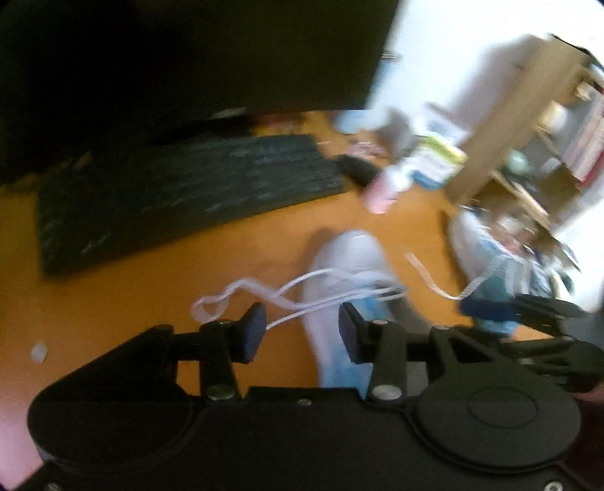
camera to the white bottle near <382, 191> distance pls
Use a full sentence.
The depth at the white bottle near <382, 191> is 16.7 inches.
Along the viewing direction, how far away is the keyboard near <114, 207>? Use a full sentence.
The keyboard near <114, 207> is at a depth of 9.7 inches.
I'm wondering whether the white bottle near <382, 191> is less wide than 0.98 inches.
No
